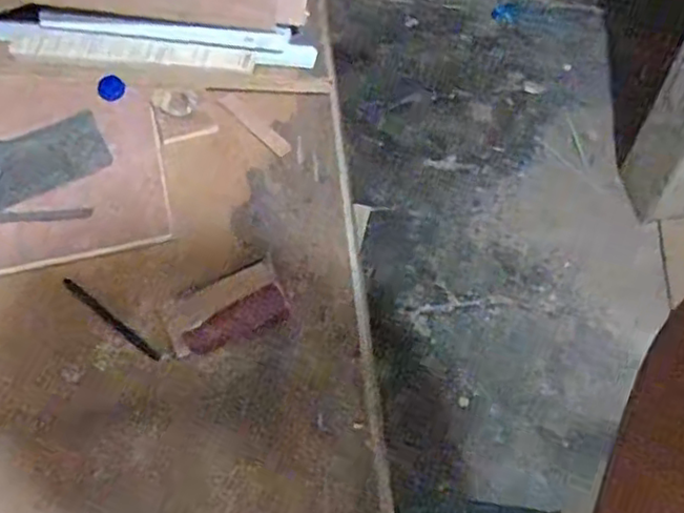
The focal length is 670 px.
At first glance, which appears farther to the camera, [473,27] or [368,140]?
[473,27]

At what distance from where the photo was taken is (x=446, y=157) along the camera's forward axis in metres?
1.89

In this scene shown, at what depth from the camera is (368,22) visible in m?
2.13

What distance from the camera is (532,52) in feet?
7.14

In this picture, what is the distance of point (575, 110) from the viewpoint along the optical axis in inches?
78.30

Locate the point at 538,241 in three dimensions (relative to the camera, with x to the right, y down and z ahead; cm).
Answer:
(50.2, -3.9, 172.0)

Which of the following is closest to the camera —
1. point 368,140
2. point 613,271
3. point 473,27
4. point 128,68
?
point 128,68

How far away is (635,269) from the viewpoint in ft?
5.41

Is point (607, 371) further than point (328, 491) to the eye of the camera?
Yes

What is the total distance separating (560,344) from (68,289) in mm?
1181

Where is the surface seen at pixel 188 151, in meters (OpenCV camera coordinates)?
(-0.173, -0.118, 0.762)

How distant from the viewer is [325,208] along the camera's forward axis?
0.75 metres

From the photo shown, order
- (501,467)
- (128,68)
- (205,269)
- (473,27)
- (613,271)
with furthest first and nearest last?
(473,27), (613,271), (501,467), (128,68), (205,269)

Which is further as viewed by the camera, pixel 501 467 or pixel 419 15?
pixel 419 15

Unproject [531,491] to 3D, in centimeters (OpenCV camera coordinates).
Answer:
(40.5, 50.2, 143.9)

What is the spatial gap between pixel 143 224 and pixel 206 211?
0.07 metres

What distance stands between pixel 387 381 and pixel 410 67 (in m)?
1.04

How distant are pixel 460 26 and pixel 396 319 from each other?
1.14m

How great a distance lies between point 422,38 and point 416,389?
47.04 inches

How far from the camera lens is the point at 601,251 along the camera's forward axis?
1.70 m

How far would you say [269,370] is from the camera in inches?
24.19

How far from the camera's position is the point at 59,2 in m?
0.81

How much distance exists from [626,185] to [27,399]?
159.2 centimetres
